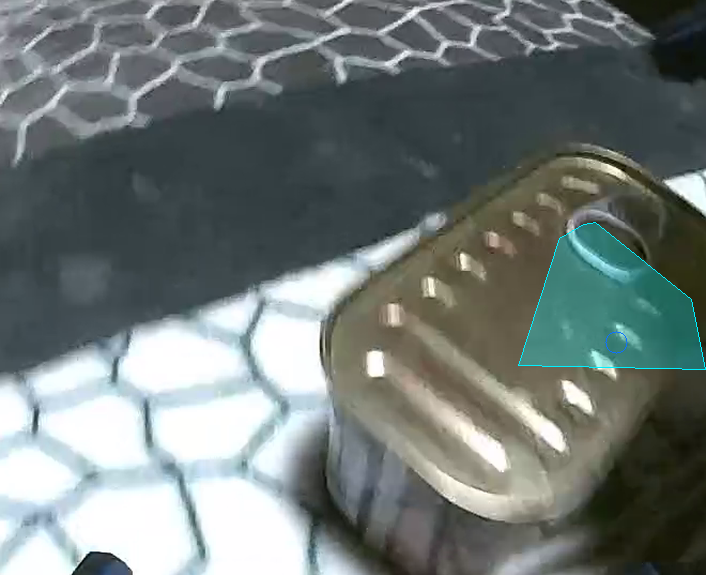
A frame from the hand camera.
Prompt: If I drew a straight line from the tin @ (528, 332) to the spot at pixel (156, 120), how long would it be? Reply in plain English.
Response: It's about 17 centimetres.

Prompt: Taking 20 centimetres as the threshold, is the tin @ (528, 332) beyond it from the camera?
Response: No.

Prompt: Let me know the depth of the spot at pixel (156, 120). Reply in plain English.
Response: About 23 centimetres from the camera.

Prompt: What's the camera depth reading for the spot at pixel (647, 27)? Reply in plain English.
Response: 34 centimetres or so.

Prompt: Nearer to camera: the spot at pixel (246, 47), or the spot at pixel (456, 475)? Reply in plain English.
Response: That's the spot at pixel (456, 475).

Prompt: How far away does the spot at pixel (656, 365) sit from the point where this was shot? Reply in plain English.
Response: The depth is 11 centimetres.

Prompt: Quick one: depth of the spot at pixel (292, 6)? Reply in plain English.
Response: Its depth is about 30 centimetres.

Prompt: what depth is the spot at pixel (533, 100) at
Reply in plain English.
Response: 26 centimetres.

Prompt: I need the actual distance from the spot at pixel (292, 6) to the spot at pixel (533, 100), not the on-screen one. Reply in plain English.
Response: Around 12 centimetres.

